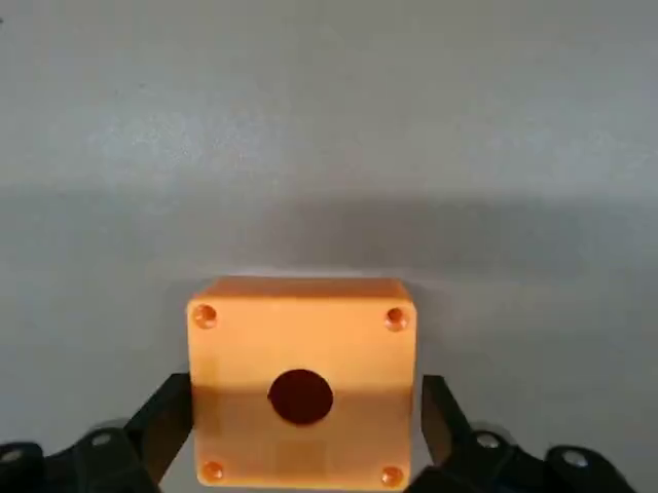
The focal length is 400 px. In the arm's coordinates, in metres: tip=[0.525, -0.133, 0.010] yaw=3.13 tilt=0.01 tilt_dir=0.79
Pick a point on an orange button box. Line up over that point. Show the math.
Orange button box: at (300, 385)
Where the gripper would land: (309, 381)
Offset right in the image ≈ -0.001 m
Offset up in the image ≈ 0.007 m
Image right, in the arm's axes = (cos(yaw), sin(yaw)) = (cos(3.13), sin(3.13)) = (-1.000, 0.012)
Image up, in the arm's axes = (-sin(yaw), cos(yaw)) = (-0.012, -1.000)
Move = offset right × image right + offset up × image up = -0.001 × (-1.000, 0.012) + 0.007 × (-0.012, -1.000) = (0.001, -0.007) m
Goal = tip + move = (0.525, -0.133) + (0.001, -0.007) = (0.526, -0.140) m
Length of the move = √(0.001² + (-0.007)²) = 0.007 m
Lined up before moving (within 0.02 m)? 0.007 < 0.02, so yes
